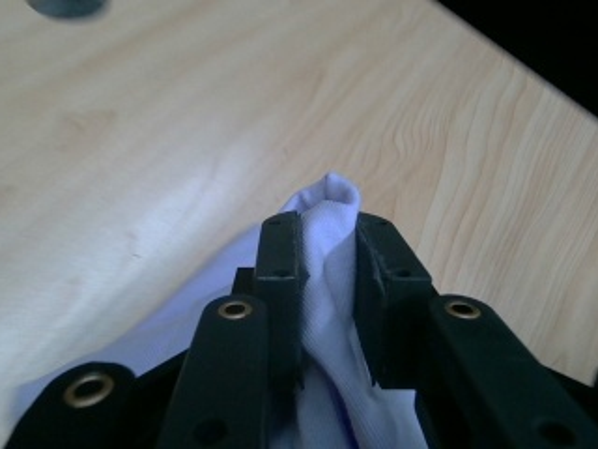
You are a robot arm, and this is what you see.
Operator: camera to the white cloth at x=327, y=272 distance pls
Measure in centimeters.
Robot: 10 cm
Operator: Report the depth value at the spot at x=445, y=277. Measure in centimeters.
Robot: 24 cm
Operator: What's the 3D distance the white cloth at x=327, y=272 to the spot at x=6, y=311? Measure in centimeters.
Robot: 15 cm
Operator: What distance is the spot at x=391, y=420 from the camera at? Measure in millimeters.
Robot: 85 mm
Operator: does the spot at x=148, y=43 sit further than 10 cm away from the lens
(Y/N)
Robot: Y
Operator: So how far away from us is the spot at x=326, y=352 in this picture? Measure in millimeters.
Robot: 93 mm
